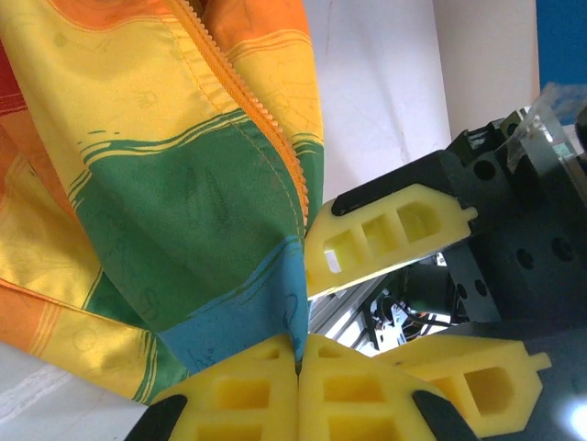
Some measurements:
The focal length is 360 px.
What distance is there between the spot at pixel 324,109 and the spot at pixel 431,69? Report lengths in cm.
29.3 cm
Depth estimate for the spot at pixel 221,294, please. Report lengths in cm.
10.3 cm
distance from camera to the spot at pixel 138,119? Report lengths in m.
0.107 m
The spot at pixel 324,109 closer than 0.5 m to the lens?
yes
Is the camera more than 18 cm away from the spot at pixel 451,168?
no
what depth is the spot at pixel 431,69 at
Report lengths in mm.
549 mm
